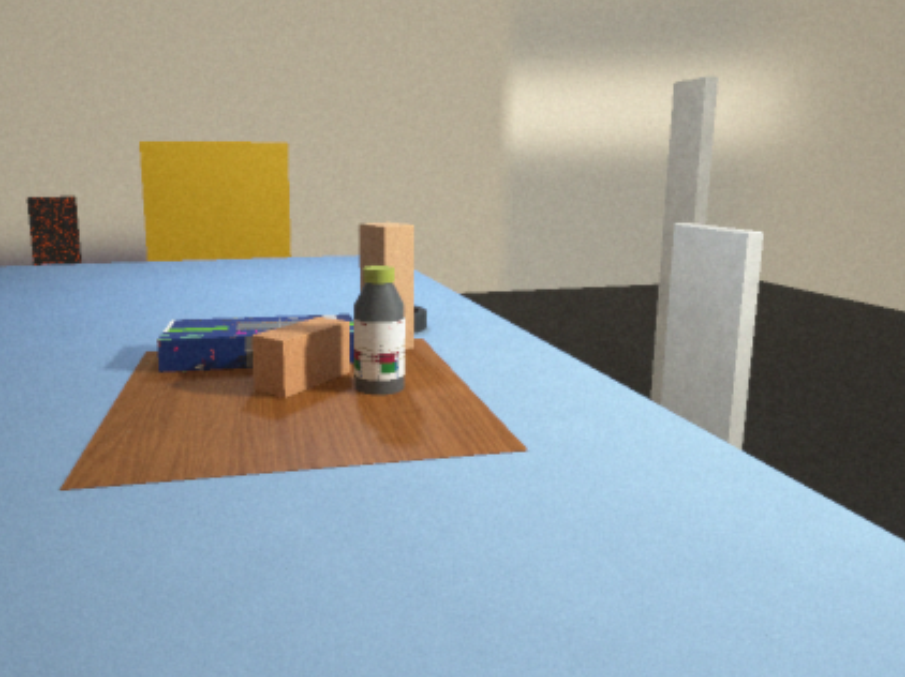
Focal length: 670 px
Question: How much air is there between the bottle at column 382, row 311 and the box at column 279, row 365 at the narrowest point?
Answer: 29 mm

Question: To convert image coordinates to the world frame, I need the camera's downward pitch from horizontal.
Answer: 14 degrees

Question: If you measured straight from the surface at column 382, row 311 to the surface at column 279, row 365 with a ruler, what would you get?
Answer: 112 mm

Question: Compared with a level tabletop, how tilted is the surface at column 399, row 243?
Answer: 90 degrees

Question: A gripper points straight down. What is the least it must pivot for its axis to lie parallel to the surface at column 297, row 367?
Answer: 0 degrees

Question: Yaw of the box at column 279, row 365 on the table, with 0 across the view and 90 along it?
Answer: 60 degrees

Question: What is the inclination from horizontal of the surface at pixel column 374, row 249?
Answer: 90 degrees

